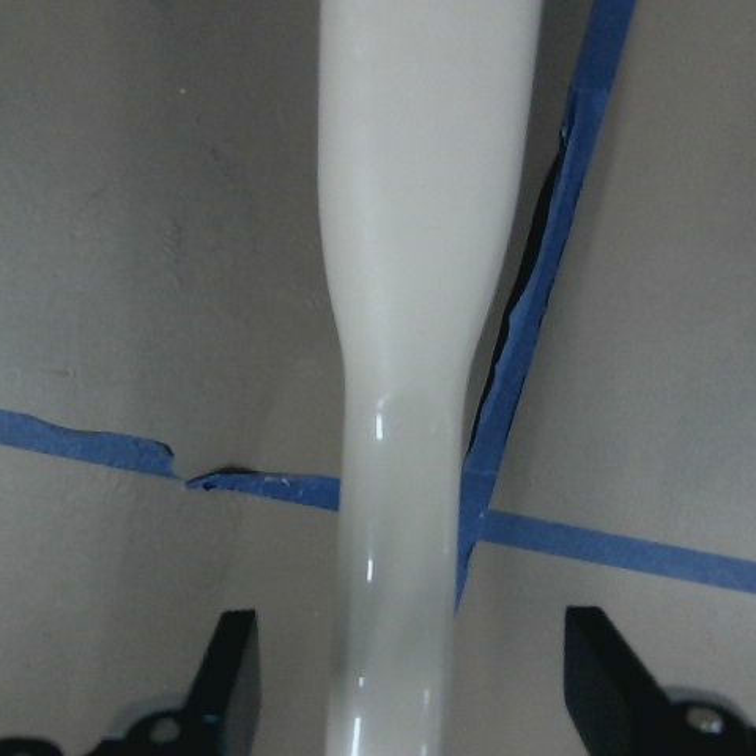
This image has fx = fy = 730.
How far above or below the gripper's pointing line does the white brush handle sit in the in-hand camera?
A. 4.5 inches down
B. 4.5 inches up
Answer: B
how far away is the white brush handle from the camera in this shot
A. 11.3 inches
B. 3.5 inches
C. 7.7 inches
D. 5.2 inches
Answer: D
